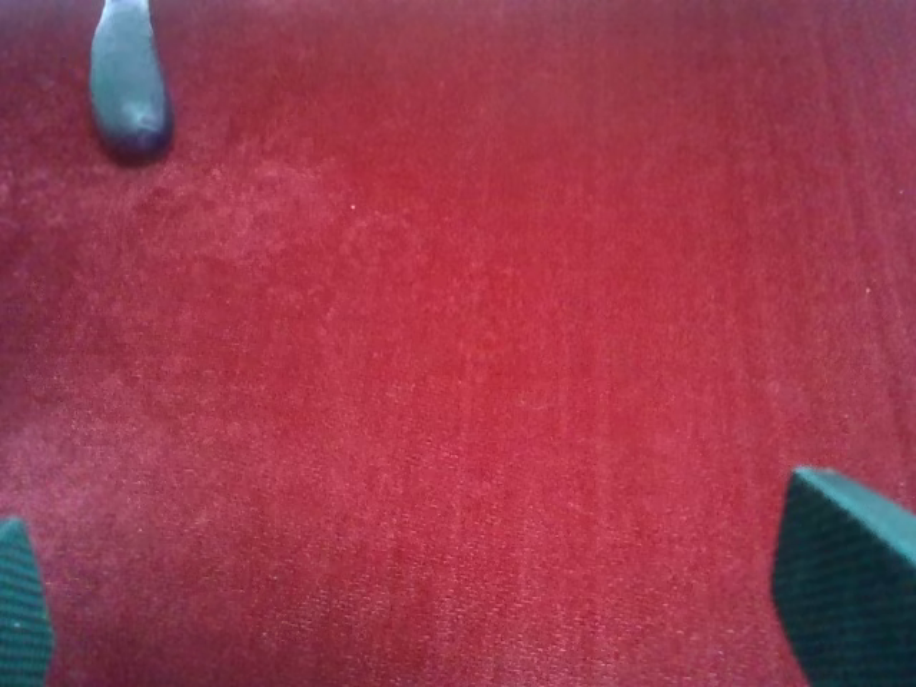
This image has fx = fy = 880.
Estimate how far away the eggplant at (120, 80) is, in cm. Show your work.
Real size ≈ 4.2 cm
Endpoints: (89, 85), (164, 73)
Size in the image = √((164 - 89)² + (85 - 73)²) = 76 px
Depth = focal length · real size / size in the image = 880 · 4.2 / 76 = 48.6 cm
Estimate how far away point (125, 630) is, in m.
0.367
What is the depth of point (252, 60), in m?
0.559
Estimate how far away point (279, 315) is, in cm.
44.9
